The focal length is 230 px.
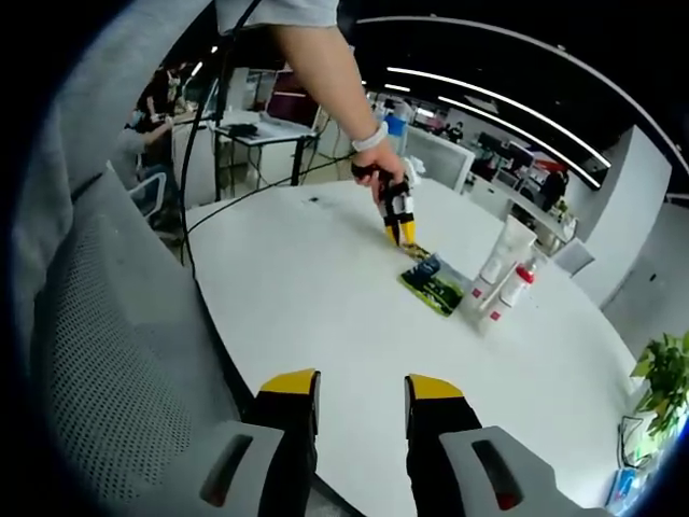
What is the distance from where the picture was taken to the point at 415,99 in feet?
13.750

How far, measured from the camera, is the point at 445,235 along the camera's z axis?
0.600 metres

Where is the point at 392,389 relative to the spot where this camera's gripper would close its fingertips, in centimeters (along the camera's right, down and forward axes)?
(2.9, 8.8, 11.7)

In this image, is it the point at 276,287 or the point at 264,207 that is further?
the point at 264,207

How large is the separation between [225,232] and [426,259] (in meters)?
0.419

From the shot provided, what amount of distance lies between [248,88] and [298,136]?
480.8 cm

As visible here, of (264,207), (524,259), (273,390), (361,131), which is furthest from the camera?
(264,207)

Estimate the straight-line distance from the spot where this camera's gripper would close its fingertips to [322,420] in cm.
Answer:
13.5

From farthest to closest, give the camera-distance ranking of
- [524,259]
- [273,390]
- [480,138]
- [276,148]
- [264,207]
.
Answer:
[480,138] > [276,148] > [264,207] > [524,259] > [273,390]

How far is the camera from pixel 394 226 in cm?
46.3

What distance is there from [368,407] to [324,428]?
0.056 meters

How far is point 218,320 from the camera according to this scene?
0.825 feet

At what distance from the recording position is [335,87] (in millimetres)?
283

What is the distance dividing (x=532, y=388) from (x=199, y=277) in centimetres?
58.6

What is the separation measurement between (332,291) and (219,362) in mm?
195

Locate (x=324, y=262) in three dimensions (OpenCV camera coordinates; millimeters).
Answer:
(-58, -12, 390)

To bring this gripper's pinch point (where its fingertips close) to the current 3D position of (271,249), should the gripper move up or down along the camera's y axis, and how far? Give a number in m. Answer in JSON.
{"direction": "up", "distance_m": 0.091}

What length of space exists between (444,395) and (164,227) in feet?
6.604

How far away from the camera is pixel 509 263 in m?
0.314

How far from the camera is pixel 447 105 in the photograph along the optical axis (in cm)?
400.5

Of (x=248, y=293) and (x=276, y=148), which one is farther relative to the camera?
(x=276, y=148)

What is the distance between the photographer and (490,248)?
63.3 centimetres

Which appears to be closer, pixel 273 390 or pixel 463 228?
pixel 273 390

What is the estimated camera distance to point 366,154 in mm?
390

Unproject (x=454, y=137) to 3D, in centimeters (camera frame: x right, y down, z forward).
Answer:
(227.2, -312.0, 437.9)

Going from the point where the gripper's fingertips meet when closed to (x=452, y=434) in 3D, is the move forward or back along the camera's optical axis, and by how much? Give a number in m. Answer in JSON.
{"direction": "back", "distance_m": 0.072}

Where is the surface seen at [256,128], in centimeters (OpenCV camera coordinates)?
(-32.7, -45.2, 57.7)
